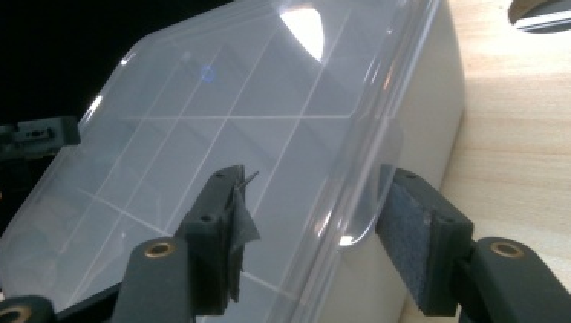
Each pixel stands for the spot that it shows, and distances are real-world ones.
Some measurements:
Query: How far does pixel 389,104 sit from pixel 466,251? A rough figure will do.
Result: 0.06 m
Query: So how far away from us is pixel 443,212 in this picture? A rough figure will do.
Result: 0.07 m
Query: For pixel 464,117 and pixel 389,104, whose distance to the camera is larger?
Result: Pixel 464,117
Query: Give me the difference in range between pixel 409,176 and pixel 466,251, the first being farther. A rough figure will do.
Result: 0.02 m
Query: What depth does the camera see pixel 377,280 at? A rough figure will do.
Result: 0.12 m
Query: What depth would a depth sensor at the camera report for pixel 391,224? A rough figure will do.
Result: 0.09 m
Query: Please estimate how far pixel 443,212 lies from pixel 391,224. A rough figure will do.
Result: 0.02 m
